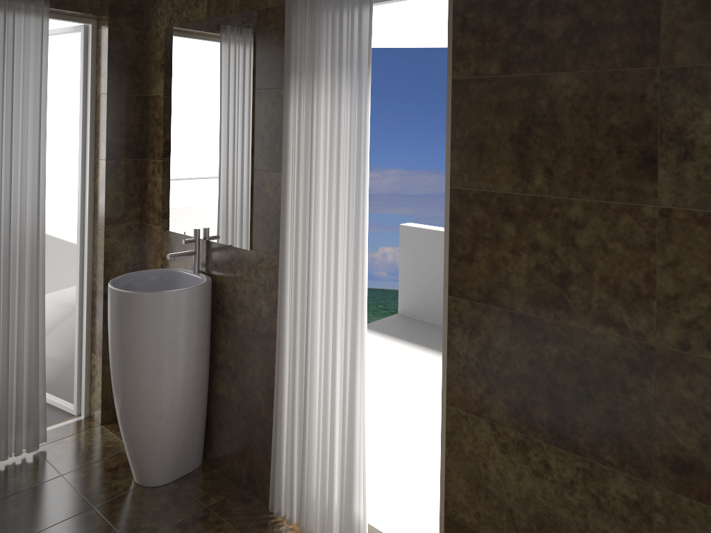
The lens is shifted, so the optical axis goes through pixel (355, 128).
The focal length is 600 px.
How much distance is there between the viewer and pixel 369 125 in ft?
7.19

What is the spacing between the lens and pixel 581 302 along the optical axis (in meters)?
1.67

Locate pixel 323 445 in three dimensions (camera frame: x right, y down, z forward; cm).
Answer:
(-12, 121, 228)

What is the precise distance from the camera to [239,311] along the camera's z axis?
8.99 ft

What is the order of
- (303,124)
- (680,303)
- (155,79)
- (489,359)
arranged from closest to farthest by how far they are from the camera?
(680,303) → (489,359) → (303,124) → (155,79)

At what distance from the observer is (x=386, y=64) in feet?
54.9

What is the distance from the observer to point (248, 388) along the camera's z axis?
2.68 metres

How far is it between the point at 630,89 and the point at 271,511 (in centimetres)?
218

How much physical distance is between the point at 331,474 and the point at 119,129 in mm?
2045

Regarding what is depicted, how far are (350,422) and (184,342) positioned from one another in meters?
0.86

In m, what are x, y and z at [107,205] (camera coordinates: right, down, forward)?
(-1.34, 0.42, 3.24)

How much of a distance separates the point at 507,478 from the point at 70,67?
118 inches

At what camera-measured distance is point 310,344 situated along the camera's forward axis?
7.77 ft

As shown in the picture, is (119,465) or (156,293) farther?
(119,465)

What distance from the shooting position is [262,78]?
2.65 metres

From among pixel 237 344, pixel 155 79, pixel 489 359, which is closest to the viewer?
pixel 489 359

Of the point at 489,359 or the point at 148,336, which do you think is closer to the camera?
the point at 489,359

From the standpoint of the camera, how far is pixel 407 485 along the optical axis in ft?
9.09

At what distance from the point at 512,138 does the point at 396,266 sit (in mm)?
15308

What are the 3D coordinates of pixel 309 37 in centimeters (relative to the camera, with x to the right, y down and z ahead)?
(-18, -36, 239)

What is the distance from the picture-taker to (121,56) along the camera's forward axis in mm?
3290

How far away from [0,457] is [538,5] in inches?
122

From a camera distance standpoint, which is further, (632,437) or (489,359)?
(489,359)
